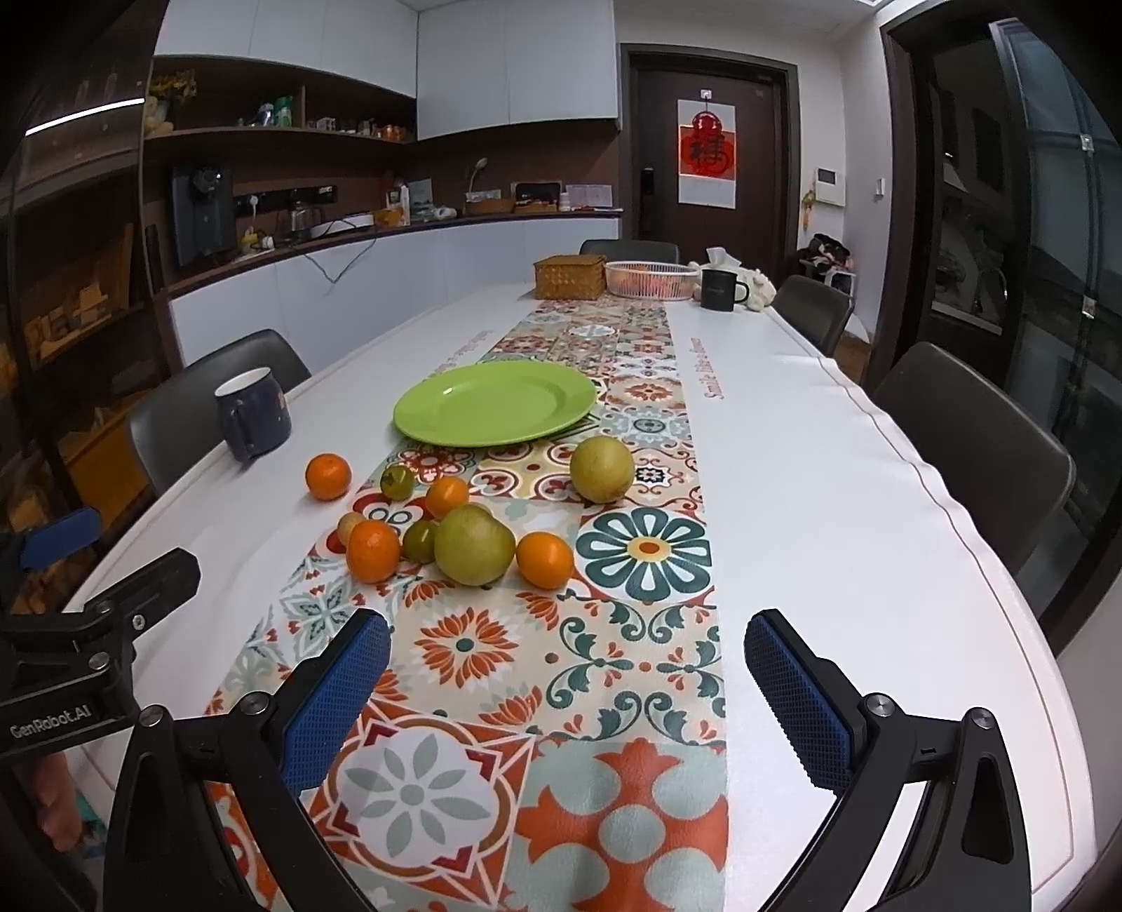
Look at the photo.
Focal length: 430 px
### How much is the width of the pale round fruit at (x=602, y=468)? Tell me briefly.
I'd estimate 1.9 in.

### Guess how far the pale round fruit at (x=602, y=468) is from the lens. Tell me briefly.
The camera is 11.9 in from the pale round fruit at (x=602, y=468).

